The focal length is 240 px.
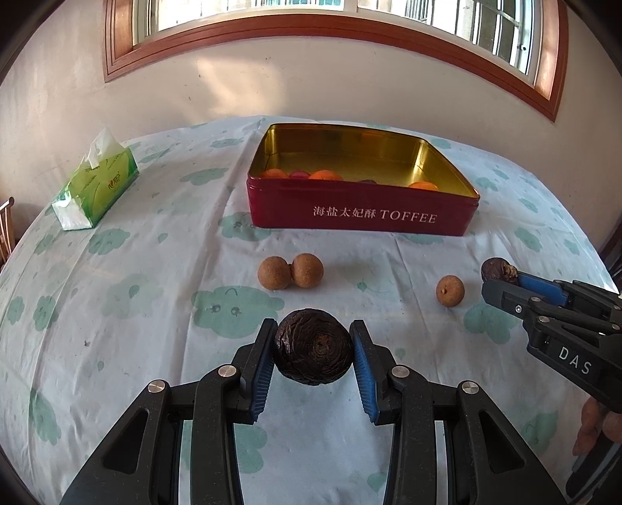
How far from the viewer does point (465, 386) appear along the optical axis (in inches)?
2.31

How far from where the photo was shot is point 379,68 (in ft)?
1.54

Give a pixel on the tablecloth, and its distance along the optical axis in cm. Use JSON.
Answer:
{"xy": [116, 330], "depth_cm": 13.6}

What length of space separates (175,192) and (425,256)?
0.967 feet

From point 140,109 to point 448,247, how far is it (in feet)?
2.86

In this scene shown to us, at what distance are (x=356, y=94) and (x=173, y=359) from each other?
666mm

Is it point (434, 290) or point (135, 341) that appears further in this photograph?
point (434, 290)

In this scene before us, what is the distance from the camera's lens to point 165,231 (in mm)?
213

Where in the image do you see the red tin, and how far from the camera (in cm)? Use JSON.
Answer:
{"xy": [362, 213], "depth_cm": 21.1}

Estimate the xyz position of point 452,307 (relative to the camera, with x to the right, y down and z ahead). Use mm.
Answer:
(115, 44, 168)

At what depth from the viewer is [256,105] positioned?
0.56 metres

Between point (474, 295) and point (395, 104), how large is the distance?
576 mm

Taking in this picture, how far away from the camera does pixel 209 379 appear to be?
0.215 feet

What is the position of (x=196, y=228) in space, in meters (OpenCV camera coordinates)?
(-0.113, -0.025, 0.218)

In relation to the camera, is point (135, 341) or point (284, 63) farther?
point (284, 63)

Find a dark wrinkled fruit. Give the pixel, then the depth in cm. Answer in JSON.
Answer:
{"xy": [313, 352], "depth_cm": 9.6}

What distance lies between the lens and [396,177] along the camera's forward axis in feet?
1.02

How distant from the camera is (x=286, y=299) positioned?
16.9 cm

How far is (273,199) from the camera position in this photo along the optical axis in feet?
0.66
